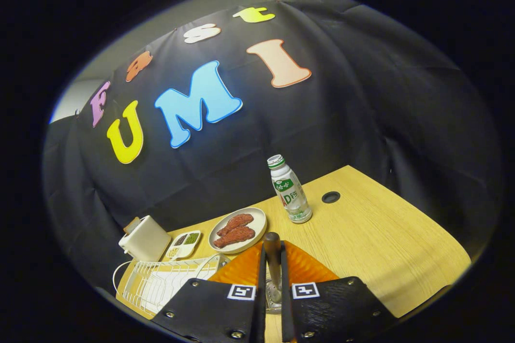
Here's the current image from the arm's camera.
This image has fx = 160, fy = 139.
width of the bottle in scene: 2.3 inches
depth at the bottle: 12.9 inches
farther from viewpoint the table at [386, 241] vs the spoon: the table
